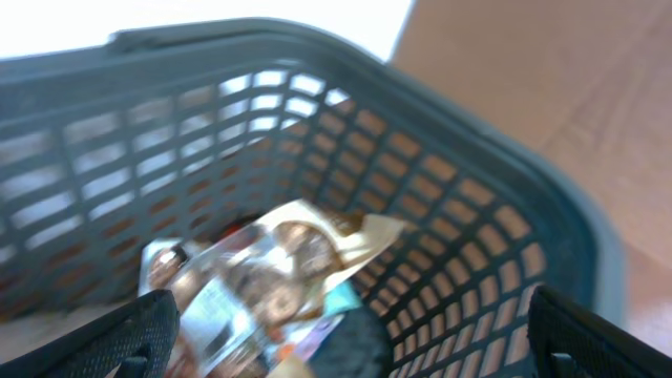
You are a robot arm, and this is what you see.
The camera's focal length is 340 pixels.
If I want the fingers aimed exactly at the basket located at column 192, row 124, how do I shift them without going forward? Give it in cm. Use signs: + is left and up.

11.3, 0.1

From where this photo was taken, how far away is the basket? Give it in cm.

26.4

